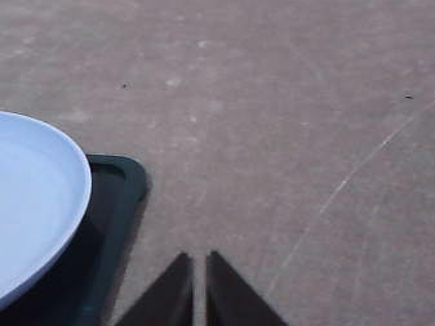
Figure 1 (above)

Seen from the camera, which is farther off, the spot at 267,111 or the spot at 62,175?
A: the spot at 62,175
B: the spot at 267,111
B
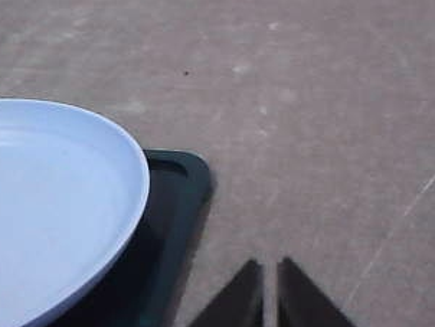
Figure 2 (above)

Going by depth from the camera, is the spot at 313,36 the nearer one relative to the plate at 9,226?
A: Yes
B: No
B
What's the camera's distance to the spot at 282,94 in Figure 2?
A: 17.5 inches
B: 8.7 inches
A
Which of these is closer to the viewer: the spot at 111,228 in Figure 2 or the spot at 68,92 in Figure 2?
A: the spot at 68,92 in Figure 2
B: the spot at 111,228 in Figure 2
B
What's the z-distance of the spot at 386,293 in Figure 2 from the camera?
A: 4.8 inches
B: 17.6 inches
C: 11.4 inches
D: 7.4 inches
C
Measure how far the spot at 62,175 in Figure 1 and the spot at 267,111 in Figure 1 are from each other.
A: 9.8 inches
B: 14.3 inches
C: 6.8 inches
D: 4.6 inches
C
